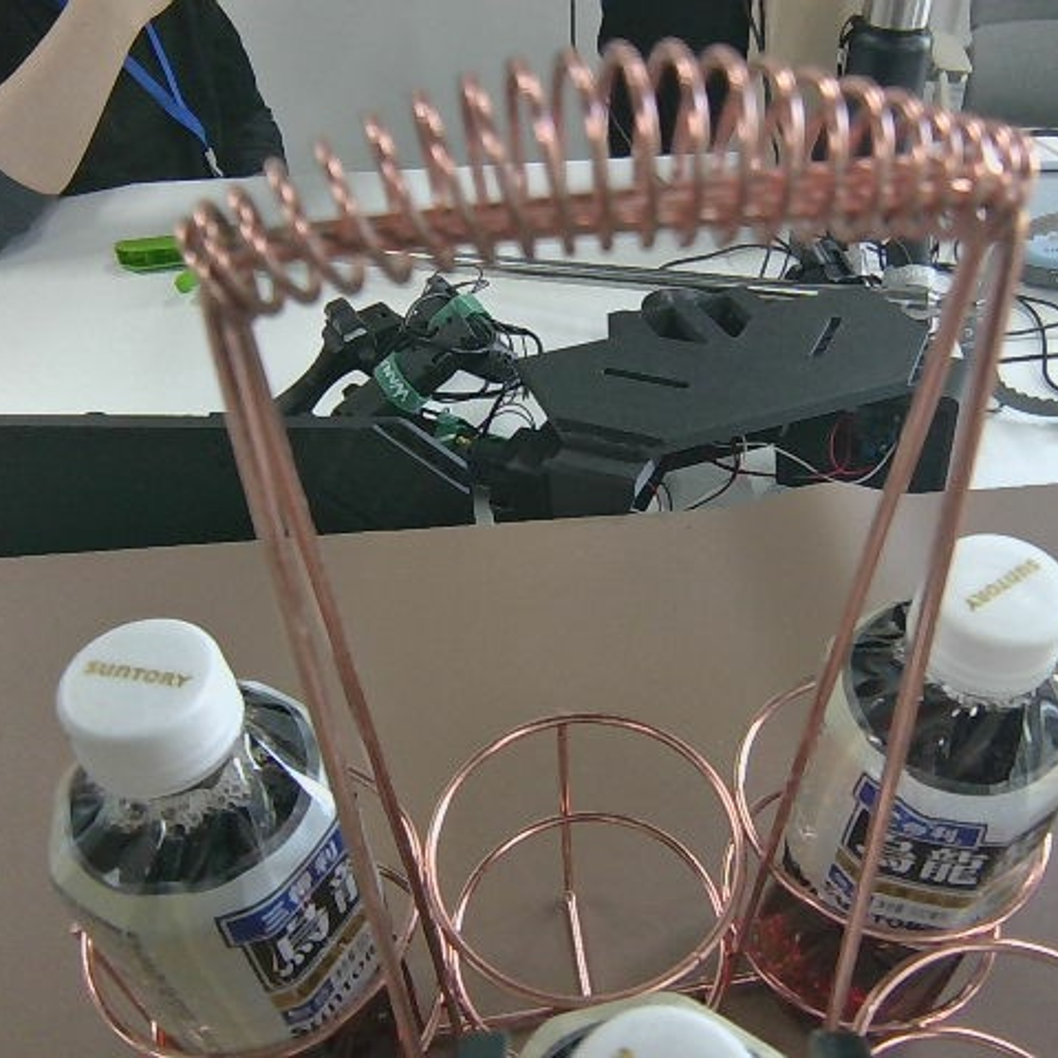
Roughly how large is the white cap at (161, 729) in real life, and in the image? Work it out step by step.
Physical span ~ 3.3 cm
Opposite edges: (112, 632), (189, 785)
Apparent span = sqrt((189 - 112)**2 + (785 - 632)**2) = 171 px
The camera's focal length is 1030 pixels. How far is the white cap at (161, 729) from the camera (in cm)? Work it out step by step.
Depth = focal length * physical span / apparent span = 1030 * 3.3 / 171 = 19.9 cm
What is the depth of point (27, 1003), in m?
0.354
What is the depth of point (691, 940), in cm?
37.5
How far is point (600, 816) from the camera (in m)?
0.351
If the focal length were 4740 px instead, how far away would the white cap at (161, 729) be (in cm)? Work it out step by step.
Depth = focal length * physical span / apparent span = 4740 * 3.3 / 171 = 91.5 cm
